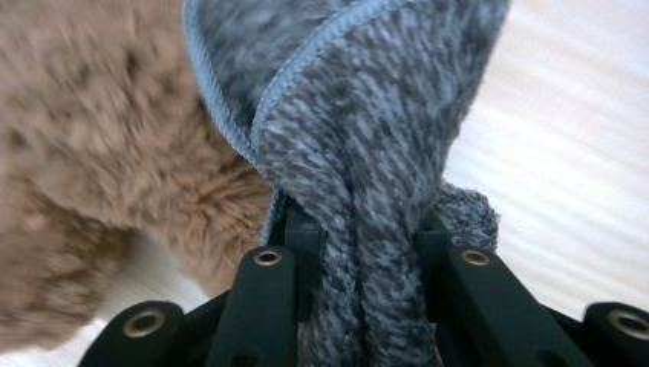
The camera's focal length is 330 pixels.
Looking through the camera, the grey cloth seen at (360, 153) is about 75 millimeters away.
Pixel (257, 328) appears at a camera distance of 53 millimeters.
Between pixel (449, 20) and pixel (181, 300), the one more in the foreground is pixel (449, 20).
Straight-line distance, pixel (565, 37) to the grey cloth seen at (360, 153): 232 millimeters.
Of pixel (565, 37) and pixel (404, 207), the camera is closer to pixel (404, 207).
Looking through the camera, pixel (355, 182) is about 77 millimeters away.
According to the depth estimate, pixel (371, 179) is 75 millimeters from the camera.
